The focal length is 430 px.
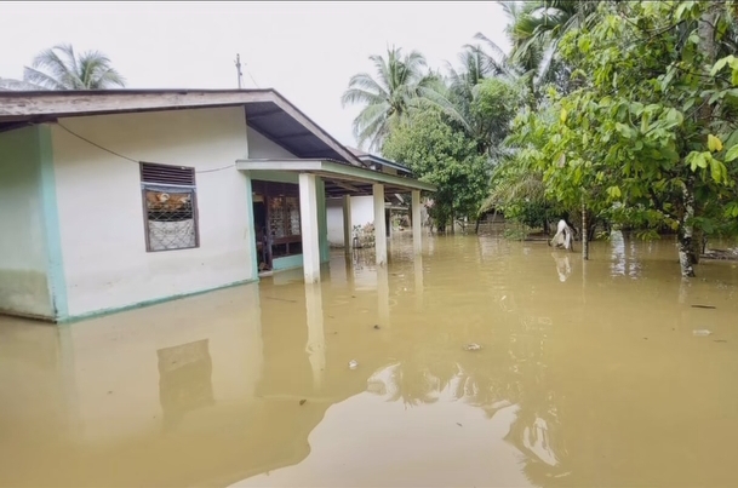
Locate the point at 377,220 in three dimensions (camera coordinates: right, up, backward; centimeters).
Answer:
(23, 62, -1146)

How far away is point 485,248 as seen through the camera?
48.9 ft

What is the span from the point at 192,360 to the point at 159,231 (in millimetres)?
3668

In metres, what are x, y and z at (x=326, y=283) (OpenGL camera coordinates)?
(-0.86, -0.81, -8.71)

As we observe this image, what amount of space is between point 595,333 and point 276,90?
6.95 meters

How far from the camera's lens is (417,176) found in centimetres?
1938

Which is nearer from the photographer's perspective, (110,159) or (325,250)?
(110,159)

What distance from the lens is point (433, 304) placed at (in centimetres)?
642

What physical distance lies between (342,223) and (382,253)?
6.85 m

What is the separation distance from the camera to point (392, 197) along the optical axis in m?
21.8

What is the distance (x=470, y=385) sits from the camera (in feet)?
11.3

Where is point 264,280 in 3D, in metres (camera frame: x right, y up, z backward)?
(-2.27, -0.79, -9.33)

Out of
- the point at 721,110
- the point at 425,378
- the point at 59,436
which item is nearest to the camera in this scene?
the point at 59,436

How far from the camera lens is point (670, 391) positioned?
10.4 ft

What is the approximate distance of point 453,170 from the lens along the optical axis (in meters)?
19.1

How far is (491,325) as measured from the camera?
204 inches

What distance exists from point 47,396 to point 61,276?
2947 millimetres

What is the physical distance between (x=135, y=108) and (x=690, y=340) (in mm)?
7269

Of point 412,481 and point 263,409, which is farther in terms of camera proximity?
point 263,409

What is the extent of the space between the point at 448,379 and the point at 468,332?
4.70ft

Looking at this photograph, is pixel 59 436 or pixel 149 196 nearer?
pixel 59 436

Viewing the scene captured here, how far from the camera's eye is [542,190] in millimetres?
14297

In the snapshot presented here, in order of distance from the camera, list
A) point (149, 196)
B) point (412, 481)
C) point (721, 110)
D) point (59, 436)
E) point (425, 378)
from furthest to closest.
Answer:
point (149, 196) > point (721, 110) > point (425, 378) > point (59, 436) > point (412, 481)
